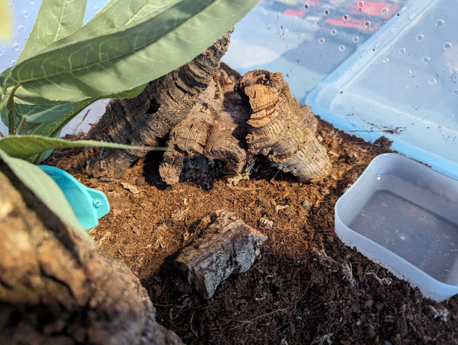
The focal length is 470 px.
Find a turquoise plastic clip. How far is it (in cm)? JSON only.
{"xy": [80, 197], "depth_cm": 25.3}
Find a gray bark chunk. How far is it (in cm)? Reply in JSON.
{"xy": [220, 253], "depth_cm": 27.8}
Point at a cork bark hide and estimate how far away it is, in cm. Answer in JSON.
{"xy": [213, 124], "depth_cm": 33.7}
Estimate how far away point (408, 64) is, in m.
0.409
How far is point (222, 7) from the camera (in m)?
0.179
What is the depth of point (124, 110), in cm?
33.1
